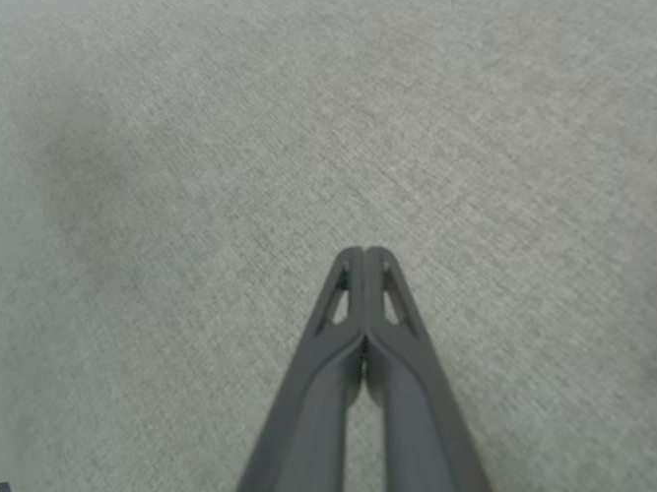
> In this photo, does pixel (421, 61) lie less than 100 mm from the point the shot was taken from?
No
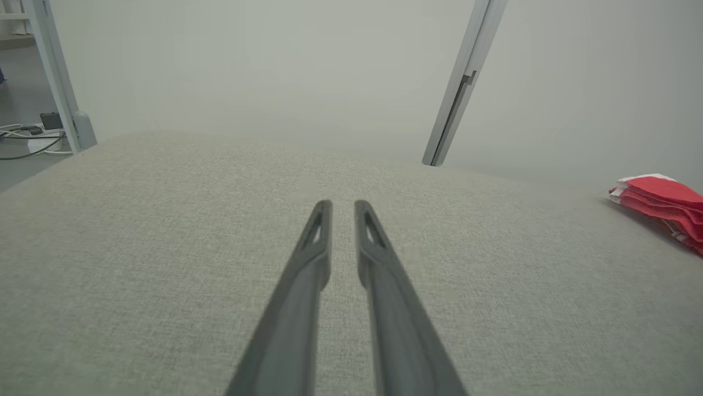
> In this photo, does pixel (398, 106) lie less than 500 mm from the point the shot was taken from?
No
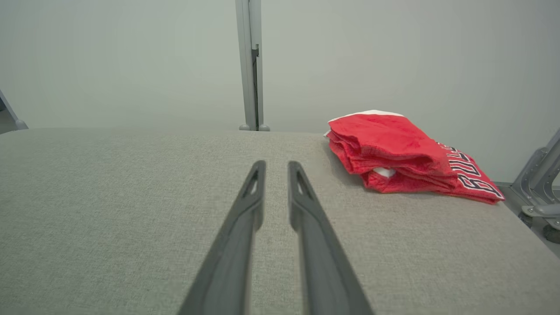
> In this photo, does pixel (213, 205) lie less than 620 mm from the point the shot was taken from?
Yes
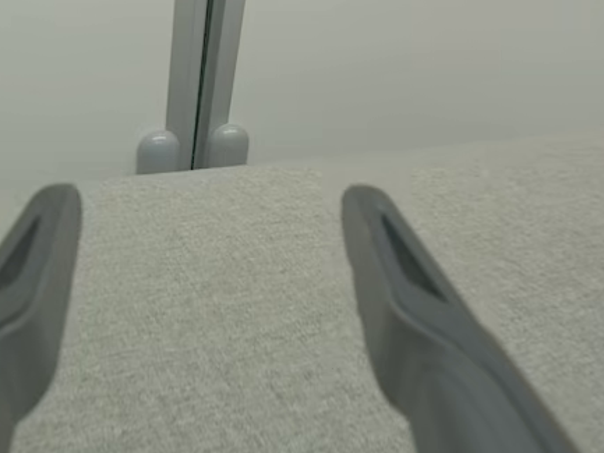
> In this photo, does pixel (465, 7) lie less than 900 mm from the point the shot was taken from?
Yes
